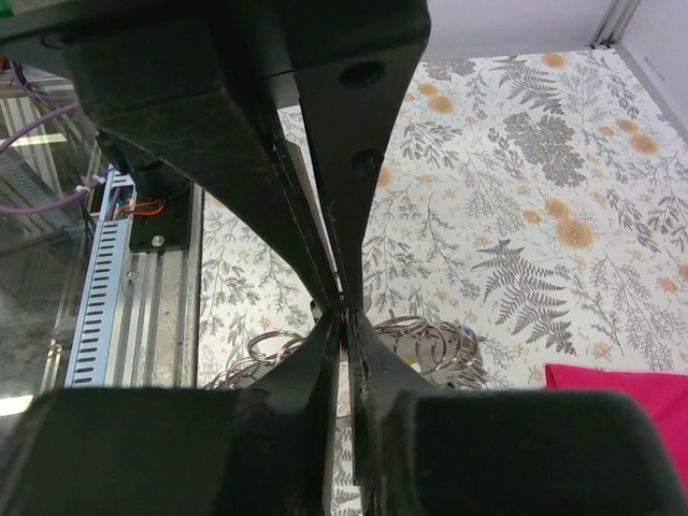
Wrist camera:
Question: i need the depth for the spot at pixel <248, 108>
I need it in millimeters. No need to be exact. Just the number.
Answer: 74

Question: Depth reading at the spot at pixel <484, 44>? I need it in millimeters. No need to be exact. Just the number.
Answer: 772

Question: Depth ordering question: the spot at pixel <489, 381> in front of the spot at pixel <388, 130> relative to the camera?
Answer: No

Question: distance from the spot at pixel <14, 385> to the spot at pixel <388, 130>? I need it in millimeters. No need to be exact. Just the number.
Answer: 510

